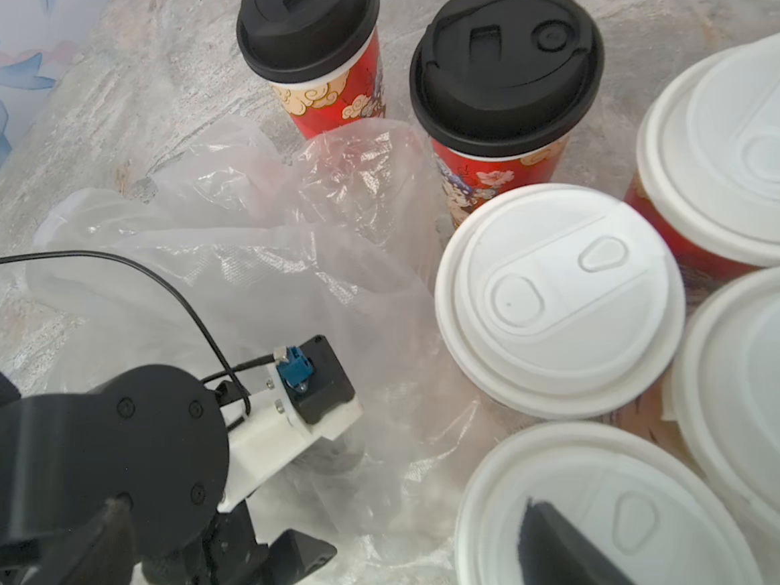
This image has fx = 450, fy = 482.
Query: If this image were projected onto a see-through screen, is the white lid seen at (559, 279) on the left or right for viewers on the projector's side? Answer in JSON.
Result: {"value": "right"}
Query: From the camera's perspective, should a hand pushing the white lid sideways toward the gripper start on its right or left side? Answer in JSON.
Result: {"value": "right"}
